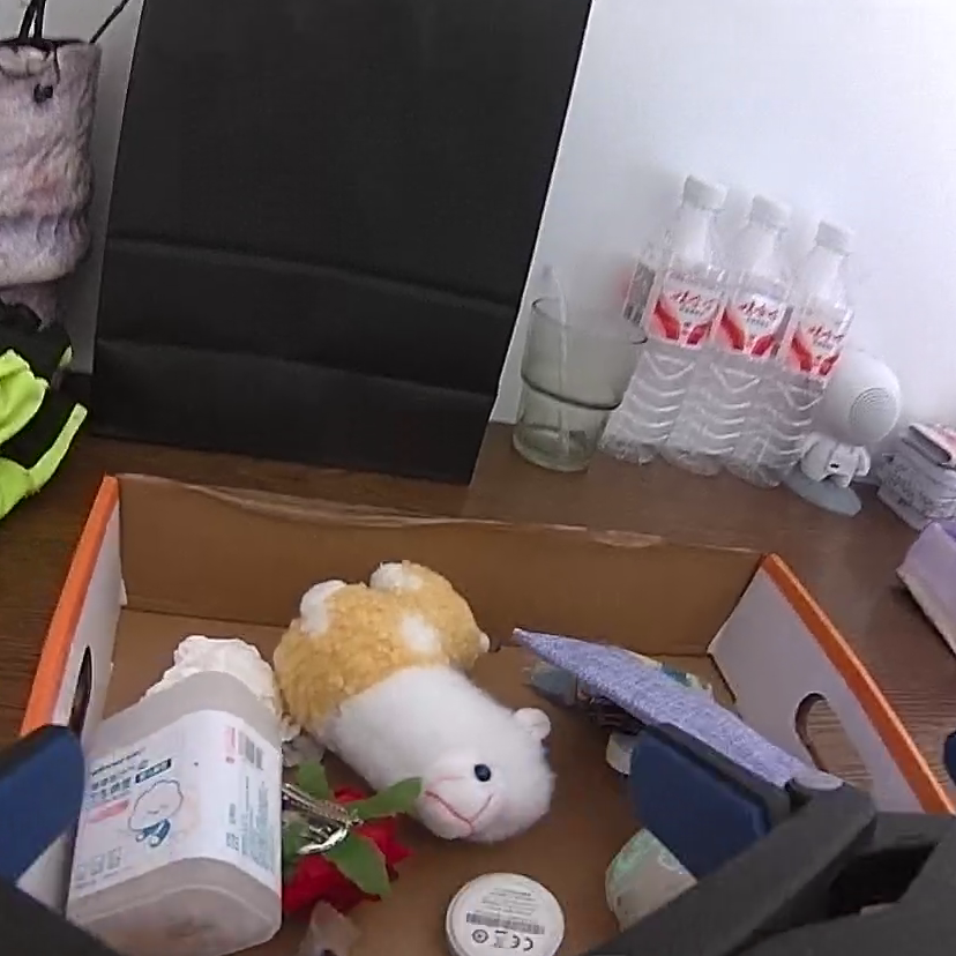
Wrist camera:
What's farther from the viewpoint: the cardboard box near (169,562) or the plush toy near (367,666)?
The cardboard box.

